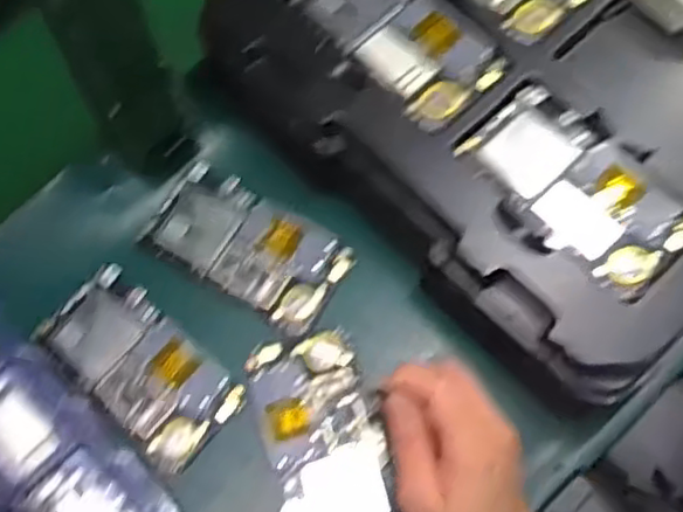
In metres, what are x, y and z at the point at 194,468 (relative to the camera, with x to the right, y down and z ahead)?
(-0.086, 0.125, 0.474)

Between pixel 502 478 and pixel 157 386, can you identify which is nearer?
pixel 502 478

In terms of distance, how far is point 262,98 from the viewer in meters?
0.50

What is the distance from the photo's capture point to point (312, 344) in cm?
50.1

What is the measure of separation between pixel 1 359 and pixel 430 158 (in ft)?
0.90

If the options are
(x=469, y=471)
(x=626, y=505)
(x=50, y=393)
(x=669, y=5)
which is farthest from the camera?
(x=626, y=505)

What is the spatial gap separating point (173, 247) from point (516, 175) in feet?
0.71

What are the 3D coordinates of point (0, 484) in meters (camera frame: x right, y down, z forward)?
(-0.188, 0.126, 0.441)

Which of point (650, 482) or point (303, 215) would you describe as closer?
point (303, 215)

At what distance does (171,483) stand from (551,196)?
0.893 ft

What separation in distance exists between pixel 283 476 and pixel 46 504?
0.13 meters

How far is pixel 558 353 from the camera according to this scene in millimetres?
439

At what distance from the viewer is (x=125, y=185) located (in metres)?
0.53

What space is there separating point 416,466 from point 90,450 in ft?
0.60

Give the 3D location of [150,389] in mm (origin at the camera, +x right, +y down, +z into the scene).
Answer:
(-115, 80, 484)

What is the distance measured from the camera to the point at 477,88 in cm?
48.3

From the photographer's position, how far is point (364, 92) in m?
0.48

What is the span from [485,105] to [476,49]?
0.04m

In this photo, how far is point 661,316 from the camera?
1.462 feet

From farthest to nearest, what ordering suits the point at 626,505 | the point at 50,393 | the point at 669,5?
the point at 626,505, the point at 669,5, the point at 50,393

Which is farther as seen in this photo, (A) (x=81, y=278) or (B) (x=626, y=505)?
(B) (x=626, y=505)

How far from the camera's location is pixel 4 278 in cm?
48.3

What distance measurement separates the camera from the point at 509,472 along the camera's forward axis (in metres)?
0.41
